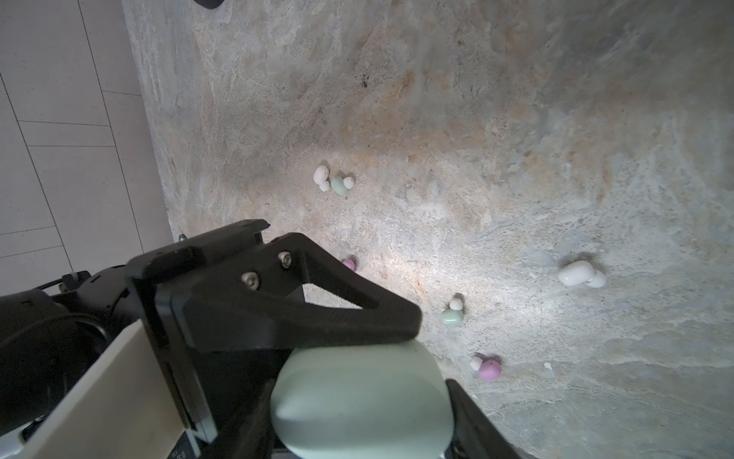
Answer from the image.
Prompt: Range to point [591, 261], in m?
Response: I'd estimate 0.194 meters.

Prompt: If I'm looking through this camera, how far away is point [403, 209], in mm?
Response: That's 267 millimeters.

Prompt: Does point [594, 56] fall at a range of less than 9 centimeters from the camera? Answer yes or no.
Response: No

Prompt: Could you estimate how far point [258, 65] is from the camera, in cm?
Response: Approximately 32.4 centimeters.

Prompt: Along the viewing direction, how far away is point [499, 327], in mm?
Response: It's 244 millimeters away.

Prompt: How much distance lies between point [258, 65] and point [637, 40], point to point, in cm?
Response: The distance is about 35.0 centimeters.

